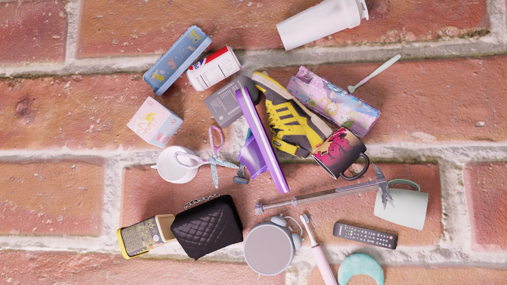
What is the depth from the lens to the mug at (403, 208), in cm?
82.3
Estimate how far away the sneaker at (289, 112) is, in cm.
87.4
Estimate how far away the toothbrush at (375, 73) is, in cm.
90.2
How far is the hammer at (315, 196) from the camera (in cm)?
85.4
